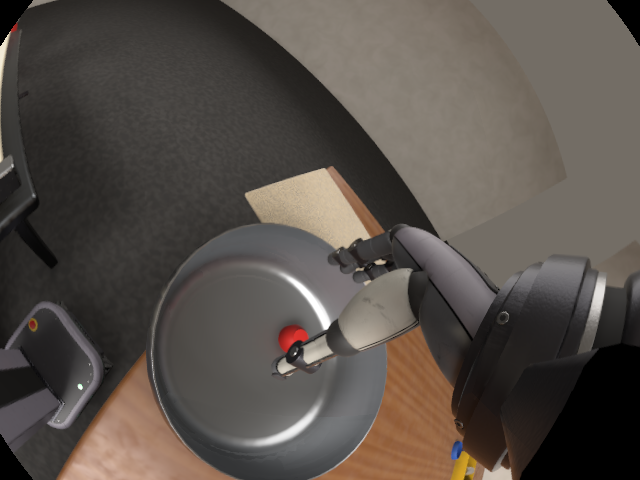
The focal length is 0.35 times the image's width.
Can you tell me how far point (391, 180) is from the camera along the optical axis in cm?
391.2

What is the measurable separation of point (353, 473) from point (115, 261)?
1287mm

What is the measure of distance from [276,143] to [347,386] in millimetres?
2128

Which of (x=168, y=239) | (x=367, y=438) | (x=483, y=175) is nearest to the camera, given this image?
(x=367, y=438)

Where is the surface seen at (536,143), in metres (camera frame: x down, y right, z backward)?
(-1.918, 4.303, -2.690)

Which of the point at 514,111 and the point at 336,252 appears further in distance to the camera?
the point at 514,111

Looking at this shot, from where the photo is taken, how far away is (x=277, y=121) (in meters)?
2.216

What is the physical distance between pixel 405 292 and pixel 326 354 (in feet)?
0.160

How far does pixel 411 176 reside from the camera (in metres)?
4.378

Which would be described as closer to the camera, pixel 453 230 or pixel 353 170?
pixel 353 170

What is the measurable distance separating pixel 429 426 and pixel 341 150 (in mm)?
3091

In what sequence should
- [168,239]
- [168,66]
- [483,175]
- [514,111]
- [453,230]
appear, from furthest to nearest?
[453,230]
[483,175]
[514,111]
[168,66]
[168,239]

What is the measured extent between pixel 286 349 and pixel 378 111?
4.602 metres

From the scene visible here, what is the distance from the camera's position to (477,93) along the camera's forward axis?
9.231ft

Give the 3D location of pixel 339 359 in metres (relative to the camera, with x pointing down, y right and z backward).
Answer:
(0.255, 0.042, -0.433)

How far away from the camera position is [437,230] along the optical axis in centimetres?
481.0

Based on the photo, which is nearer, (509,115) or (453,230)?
(509,115)

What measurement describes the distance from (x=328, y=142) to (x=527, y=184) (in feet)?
14.090

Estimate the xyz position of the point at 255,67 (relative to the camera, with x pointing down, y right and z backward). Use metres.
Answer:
(-2.438, -0.912, -2.442)

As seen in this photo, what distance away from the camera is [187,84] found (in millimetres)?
1514

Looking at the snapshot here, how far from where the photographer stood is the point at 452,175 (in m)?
3.969

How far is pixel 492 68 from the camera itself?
2.370 meters

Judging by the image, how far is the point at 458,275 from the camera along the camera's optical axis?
64 millimetres
